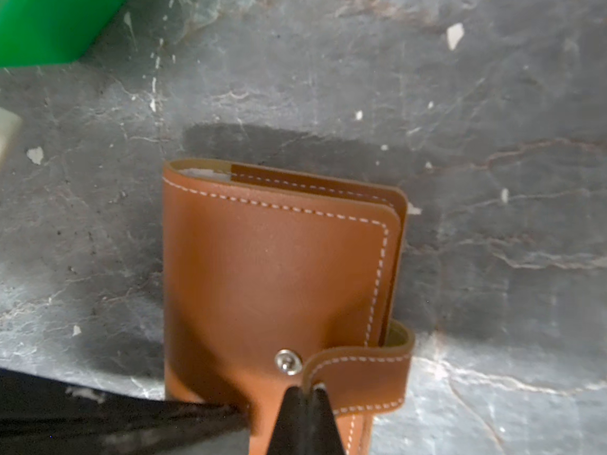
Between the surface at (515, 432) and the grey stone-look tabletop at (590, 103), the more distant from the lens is the surface at (515, 432).
